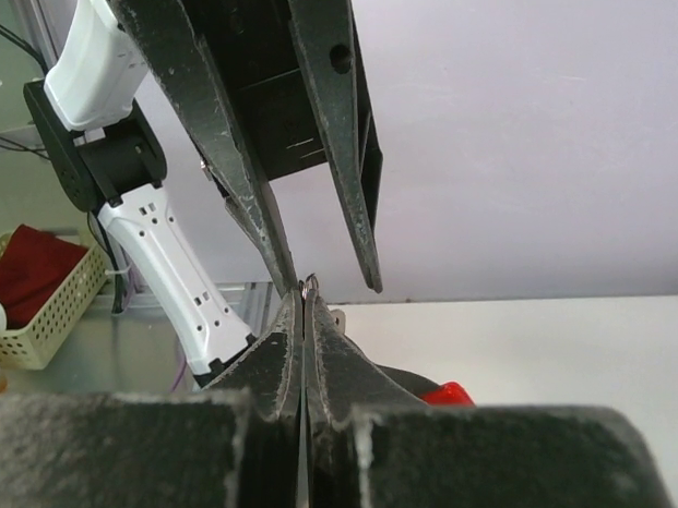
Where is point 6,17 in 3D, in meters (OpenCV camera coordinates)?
(-0.420, -0.298, 0.559)

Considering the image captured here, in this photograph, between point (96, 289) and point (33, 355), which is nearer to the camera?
point (33, 355)

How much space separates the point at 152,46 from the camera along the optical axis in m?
0.15

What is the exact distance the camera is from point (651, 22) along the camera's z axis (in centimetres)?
61.2

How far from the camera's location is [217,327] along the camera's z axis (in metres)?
0.47

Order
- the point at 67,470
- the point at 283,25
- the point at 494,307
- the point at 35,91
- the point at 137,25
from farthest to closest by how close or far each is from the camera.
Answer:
the point at 494,307 → the point at 35,91 → the point at 283,25 → the point at 137,25 → the point at 67,470

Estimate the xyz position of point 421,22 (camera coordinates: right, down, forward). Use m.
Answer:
(0.104, -0.296, 0.604)

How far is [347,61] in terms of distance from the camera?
0.16 metres

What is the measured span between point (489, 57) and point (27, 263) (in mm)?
804

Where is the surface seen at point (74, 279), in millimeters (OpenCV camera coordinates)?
(-426, 42, 729)

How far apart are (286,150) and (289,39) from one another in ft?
0.16

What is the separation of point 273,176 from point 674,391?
0.65m

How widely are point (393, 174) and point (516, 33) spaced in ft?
0.80

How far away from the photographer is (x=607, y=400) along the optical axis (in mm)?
612

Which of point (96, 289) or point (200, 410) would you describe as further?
point (96, 289)

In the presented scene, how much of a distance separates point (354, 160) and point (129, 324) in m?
0.69

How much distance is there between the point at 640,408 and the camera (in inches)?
23.67

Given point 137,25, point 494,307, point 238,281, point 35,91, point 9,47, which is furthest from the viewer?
point 238,281

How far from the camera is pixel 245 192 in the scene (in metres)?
0.16

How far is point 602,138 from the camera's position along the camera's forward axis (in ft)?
2.29

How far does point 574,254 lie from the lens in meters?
0.81

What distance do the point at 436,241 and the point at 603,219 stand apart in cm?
26.2

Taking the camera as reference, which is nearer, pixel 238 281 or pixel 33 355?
pixel 33 355
